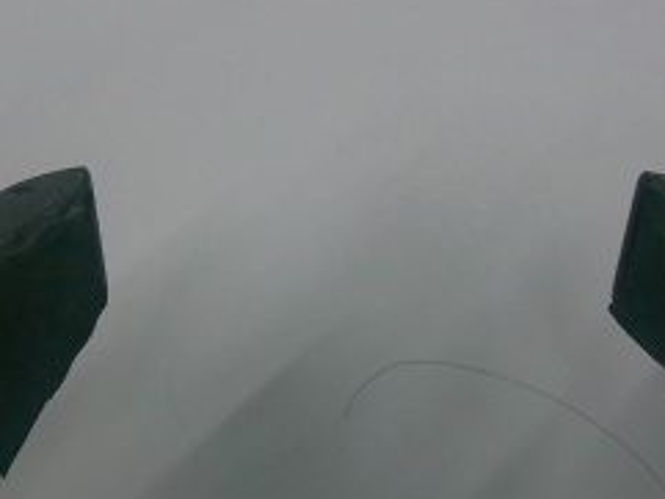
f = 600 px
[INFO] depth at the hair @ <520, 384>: 12.0cm.
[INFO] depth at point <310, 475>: 11.5cm.
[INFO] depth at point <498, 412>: 11.8cm.
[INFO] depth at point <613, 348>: 12.2cm.
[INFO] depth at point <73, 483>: 11.8cm.
